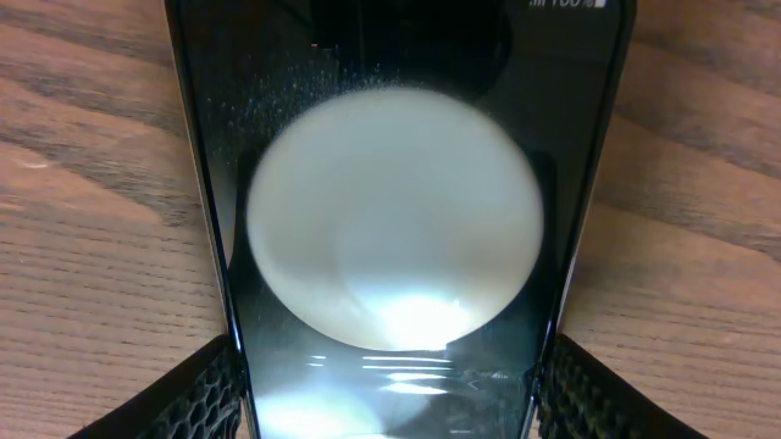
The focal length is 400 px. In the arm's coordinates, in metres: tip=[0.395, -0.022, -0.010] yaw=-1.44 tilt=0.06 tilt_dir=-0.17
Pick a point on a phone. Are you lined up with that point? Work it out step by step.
Phone: pixel (391, 232)
Where the gripper would land: (389, 360)
Error right in the image: about 0.001 m
Error up in the image: about 0.037 m
Image right, in the arm's axes = (cos(yaw), sin(yaw)) = (cos(-1.44), sin(-1.44)) = (0.130, -0.991)
Image up, in the arm's axes = (-sin(yaw), cos(yaw)) = (0.991, 0.130)
Move = error right * image right + error up * image up = 0.001 * (0.130, -0.991) + 0.037 * (0.991, 0.130) = (0.037, 0.004) m
Target = tip + move = (0.395, -0.022) + (0.037, 0.004) = (0.432, -0.018) m
Distance to move = sqrt(0.037^2 + 0.004^2) = 0.037 m
Lined up (within 0.02 m)? 0.037 >= 0.02, so no
